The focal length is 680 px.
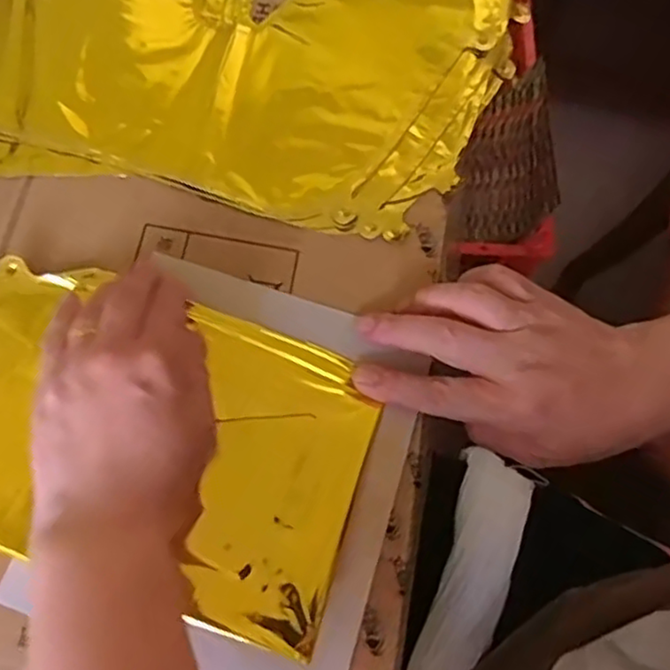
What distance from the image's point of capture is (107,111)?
0.400m

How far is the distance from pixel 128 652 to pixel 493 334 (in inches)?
8.35

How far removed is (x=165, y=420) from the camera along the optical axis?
284mm

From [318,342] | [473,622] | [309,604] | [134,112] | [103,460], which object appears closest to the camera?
[103,460]

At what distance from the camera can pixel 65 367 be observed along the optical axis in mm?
294

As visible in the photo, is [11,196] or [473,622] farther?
[473,622]

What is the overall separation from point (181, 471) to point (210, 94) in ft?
0.796

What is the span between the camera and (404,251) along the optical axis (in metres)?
0.385

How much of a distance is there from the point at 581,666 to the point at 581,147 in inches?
57.55

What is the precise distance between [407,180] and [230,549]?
22.9 centimetres

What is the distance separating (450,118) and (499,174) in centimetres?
31.1

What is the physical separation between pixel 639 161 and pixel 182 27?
1.439m

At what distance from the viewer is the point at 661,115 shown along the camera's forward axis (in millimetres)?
1552

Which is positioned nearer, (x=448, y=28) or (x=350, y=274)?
(x=350, y=274)

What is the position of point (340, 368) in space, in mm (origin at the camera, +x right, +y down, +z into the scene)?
(2, 18, 358)

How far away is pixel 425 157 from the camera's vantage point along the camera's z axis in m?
0.410

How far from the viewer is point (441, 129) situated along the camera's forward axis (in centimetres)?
41.8

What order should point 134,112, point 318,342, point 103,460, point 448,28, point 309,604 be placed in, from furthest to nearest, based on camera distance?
point 448,28
point 134,112
point 318,342
point 309,604
point 103,460

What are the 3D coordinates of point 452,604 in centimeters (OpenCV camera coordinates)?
(8.5, 19.7, 51.1)

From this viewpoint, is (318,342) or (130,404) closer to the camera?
(130,404)

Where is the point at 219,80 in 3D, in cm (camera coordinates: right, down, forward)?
(-7.2, -15.9, 41.4)

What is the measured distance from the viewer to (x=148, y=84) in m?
0.411

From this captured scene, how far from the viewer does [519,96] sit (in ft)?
2.420
